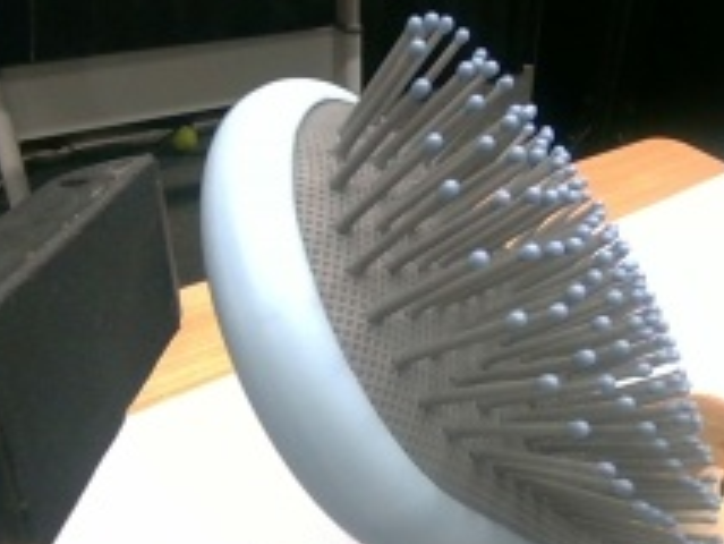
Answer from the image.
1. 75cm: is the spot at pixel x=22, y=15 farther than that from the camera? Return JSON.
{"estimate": true}
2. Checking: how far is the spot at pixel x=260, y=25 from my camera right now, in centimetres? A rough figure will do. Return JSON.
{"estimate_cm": 172}
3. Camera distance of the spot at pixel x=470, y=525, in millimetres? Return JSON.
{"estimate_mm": 88}
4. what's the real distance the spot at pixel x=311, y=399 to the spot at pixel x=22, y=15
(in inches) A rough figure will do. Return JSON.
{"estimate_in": 64}
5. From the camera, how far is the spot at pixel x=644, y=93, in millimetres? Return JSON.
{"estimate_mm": 1470}
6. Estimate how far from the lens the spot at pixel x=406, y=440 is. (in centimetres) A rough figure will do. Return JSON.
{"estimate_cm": 8}
